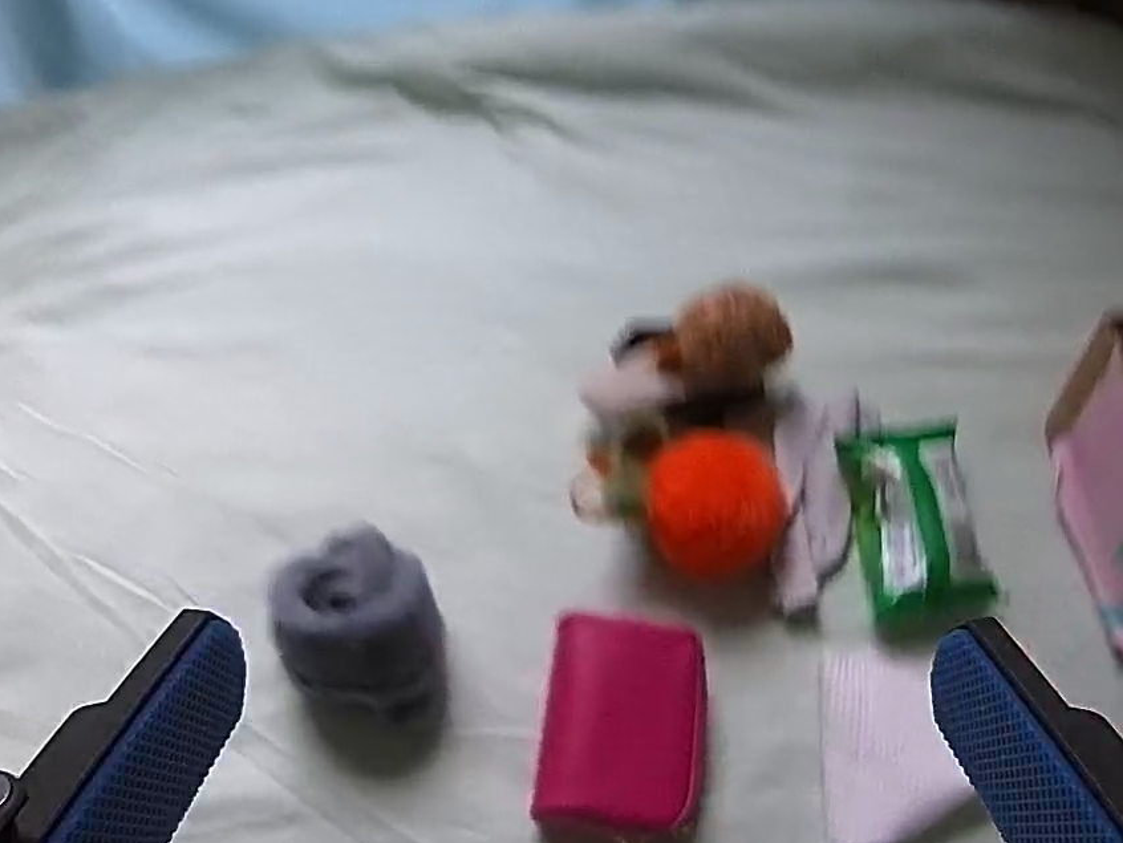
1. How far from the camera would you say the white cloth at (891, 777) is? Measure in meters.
Around 0.34 meters
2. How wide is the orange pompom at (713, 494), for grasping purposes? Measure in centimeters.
Around 7 centimeters
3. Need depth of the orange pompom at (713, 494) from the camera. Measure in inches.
Around 15 inches
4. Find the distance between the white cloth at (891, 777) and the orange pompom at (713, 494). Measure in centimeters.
Around 16 centimeters
